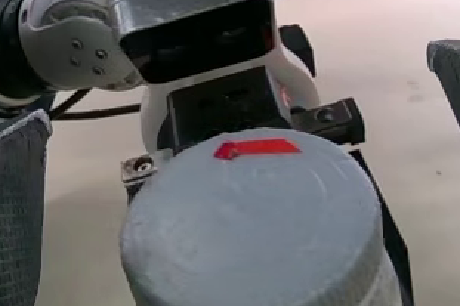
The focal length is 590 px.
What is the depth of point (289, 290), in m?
0.080
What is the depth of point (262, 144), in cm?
10.3
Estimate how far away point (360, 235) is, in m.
0.087
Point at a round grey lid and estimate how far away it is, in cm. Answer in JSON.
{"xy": [250, 250], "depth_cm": 8.6}
